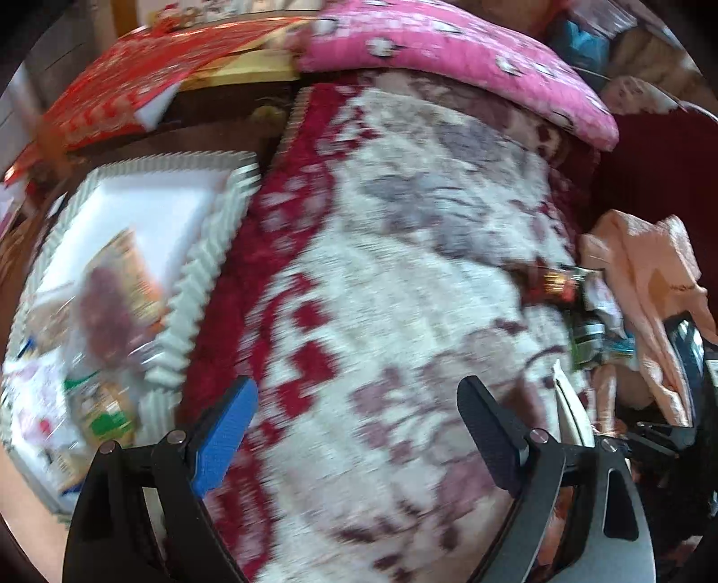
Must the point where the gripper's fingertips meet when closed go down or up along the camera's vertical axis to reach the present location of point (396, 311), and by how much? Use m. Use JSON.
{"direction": "up", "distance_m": 0.027}

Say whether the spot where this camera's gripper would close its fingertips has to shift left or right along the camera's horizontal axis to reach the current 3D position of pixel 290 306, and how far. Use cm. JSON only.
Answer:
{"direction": "left", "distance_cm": 4.8}

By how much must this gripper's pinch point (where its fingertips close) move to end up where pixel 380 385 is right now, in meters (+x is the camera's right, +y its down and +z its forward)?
(0.015, 0.021, 0.046)

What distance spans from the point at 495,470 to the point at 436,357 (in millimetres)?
120

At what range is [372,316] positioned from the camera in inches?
7.71

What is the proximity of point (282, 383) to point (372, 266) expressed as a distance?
4.27 inches

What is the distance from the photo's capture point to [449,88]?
0.31m

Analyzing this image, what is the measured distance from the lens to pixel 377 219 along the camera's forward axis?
8.45 inches

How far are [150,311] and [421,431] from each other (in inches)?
7.71

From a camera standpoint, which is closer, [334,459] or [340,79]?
[334,459]

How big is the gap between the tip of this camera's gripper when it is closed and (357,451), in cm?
6.7

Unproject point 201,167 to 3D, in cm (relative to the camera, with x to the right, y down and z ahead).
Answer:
(-13.8, -11.9, 19.3)

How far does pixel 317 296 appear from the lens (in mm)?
199

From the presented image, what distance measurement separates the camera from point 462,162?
292mm

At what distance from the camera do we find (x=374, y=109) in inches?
11.82

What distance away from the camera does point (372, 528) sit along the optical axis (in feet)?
0.45

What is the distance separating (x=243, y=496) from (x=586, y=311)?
336mm

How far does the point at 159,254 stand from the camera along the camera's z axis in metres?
0.18

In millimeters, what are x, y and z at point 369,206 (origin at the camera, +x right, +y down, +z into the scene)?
(10, -80, 220)

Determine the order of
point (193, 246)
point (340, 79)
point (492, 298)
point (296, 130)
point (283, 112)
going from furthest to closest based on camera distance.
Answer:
point (283, 112), point (340, 79), point (296, 130), point (492, 298), point (193, 246)

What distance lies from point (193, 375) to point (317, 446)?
0.11 meters

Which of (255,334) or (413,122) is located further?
(413,122)

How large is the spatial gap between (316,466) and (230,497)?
0.07 metres

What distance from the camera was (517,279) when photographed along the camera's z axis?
0.749ft

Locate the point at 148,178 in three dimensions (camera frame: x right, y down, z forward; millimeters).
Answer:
(-214, -126, 200)

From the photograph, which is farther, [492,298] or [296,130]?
[296,130]

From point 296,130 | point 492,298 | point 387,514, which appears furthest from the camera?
point 296,130
